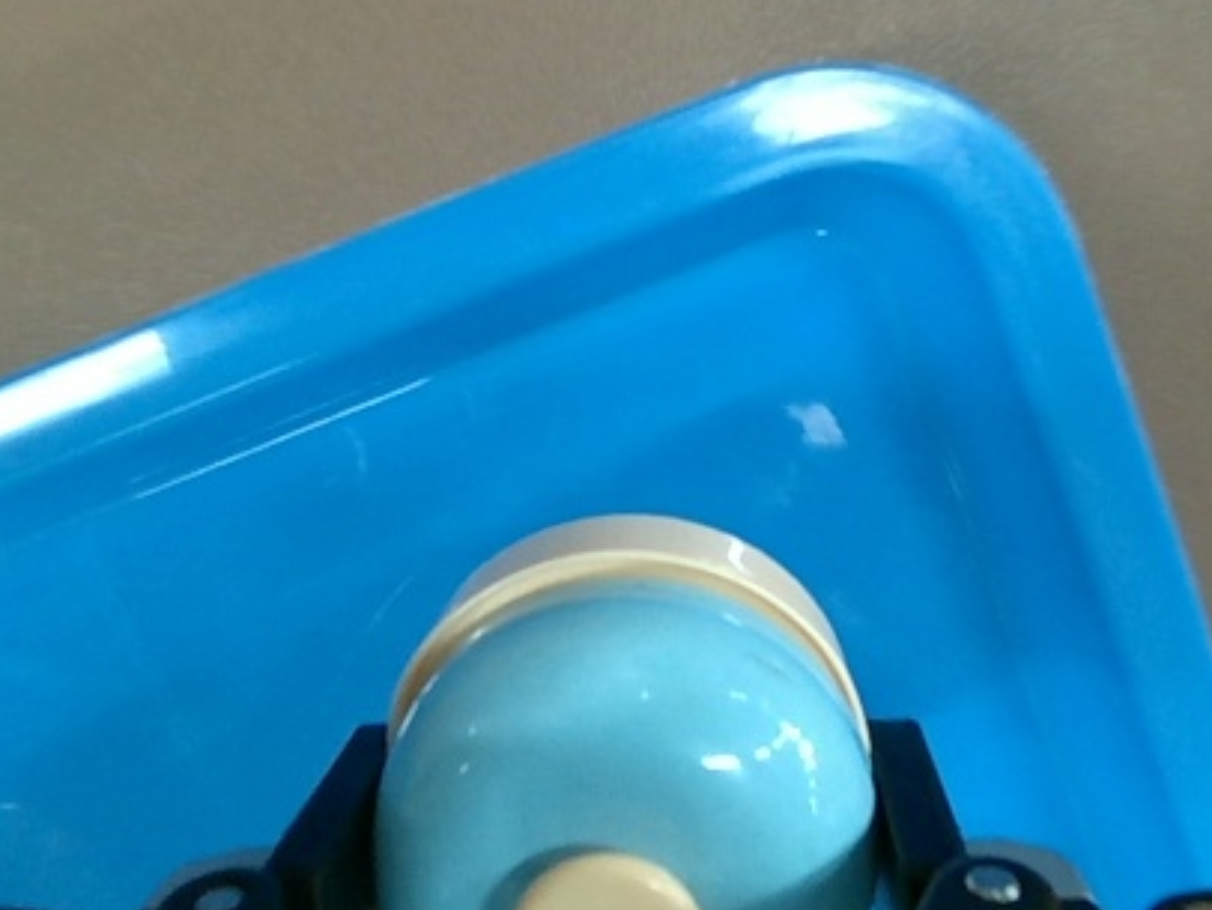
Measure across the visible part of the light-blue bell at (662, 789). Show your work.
Actual size ≈ 5.5 cm
Endpoints: (380, 789), (873, 789)
Size in pixels = 873 − 380 = 493 px
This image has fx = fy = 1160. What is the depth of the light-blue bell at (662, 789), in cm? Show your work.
Depth = focal length × actual size / size in pixels = 1160 × 5.5 / 493 = 12.9 cm
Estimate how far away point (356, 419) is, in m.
0.192
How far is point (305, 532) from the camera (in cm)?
19.4
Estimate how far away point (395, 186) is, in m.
0.189
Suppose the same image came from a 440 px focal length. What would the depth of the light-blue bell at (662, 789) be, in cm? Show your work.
Depth = focal length × actual size / size in pixels = 440 × 5.5 / 493 = 4.9 cm
